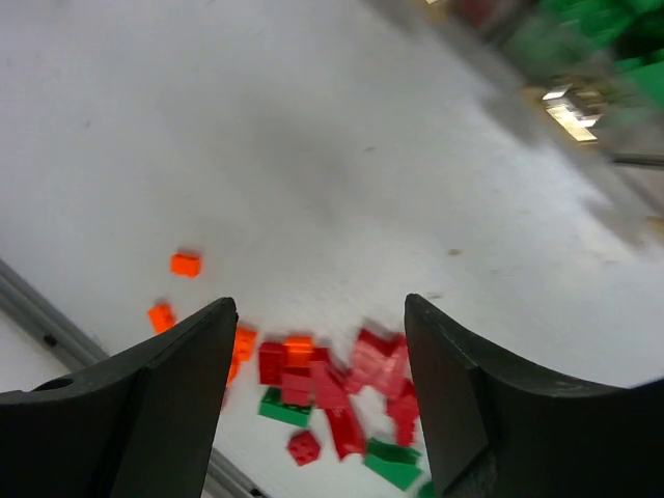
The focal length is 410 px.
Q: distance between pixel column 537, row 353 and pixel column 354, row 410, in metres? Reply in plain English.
0.112 m
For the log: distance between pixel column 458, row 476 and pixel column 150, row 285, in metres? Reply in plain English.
Roughly 0.223 m in a straight line.
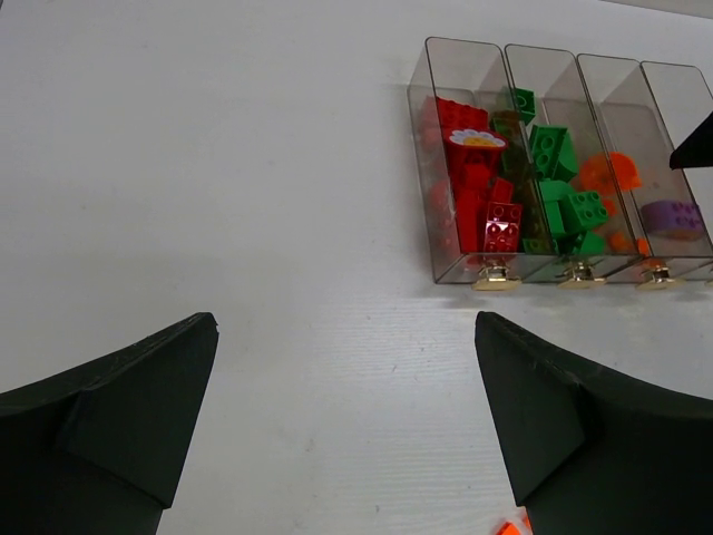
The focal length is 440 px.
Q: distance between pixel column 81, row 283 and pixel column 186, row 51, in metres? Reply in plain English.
0.244 m
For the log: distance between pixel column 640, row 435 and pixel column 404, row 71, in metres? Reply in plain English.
Roughly 0.465 m in a straight line.
